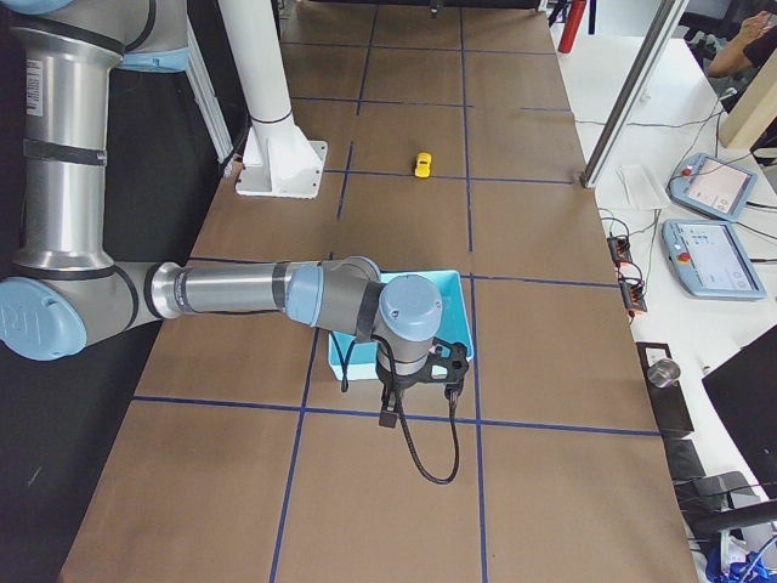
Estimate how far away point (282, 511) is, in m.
0.90
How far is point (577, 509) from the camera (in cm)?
90.7
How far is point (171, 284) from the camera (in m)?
0.71
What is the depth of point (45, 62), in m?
0.53
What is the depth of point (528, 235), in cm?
132.9
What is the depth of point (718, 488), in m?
1.01
